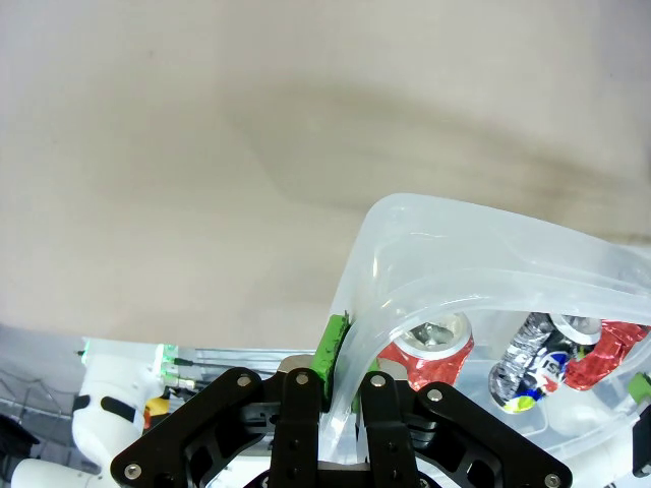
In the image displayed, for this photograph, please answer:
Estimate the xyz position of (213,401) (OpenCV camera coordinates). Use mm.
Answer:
(-33, 44, 99)

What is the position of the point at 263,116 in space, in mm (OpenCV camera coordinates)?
(-46, -100, 264)

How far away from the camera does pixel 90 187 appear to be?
28.1 centimetres

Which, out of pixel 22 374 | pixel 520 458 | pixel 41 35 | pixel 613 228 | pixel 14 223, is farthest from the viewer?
pixel 22 374

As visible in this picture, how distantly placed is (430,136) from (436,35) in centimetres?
8.4

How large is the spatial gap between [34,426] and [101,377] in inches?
109.61

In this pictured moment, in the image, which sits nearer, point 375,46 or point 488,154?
point 375,46

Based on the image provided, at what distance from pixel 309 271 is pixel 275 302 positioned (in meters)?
0.056

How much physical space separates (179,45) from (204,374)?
24.20 inches

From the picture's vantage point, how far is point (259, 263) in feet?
1.157

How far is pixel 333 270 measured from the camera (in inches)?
14.41

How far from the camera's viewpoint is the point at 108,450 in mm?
389

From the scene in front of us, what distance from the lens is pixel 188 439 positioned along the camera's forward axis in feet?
0.278

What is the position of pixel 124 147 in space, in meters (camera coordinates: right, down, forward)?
(-0.165, -0.083, 0.265)

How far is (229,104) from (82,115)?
0.126m

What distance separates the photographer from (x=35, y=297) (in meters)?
0.355

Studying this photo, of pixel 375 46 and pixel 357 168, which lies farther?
pixel 357 168

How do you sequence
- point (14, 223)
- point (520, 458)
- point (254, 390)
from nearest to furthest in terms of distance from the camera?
1. point (520, 458)
2. point (254, 390)
3. point (14, 223)

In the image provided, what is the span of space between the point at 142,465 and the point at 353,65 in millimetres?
263

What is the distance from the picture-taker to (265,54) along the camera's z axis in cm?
23.4

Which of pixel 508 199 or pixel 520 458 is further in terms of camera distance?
pixel 508 199

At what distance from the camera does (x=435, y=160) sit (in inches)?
11.77

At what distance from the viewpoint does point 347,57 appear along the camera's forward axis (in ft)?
0.791
